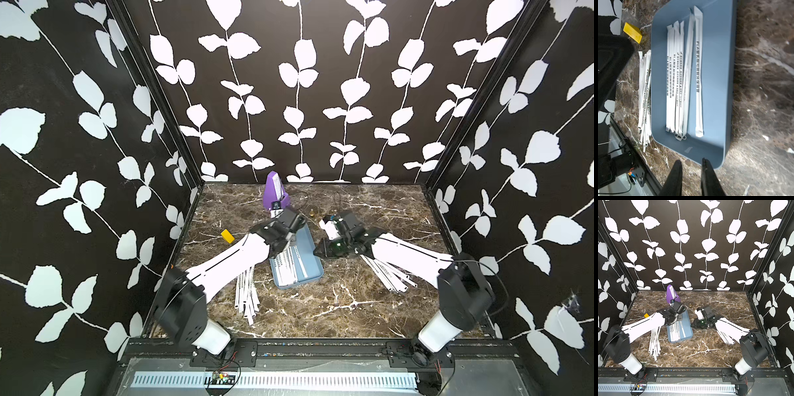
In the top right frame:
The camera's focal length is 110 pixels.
finger alignment to the yellow block at (x=633, y=31): Left 18.9 cm, then up 11.5 cm.
end effector approach offset of the yellow block at (x=633, y=31): 34.6 cm.
